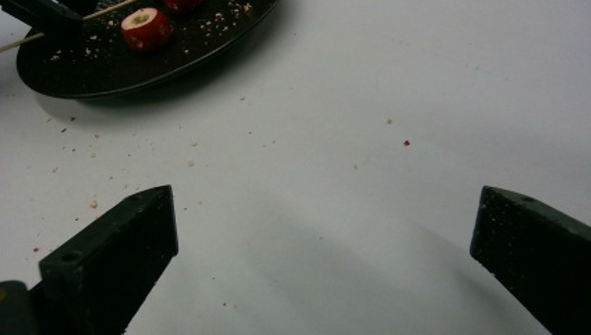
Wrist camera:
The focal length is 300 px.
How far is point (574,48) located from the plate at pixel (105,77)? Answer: They're about 269 millimetres apart.
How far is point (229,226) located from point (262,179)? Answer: They're about 27 millimetres apart.
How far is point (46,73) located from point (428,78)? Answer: They're about 245 millimetres apart.
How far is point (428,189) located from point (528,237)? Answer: They're about 57 millimetres apart.
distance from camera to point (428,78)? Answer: I'd say 161 millimetres.
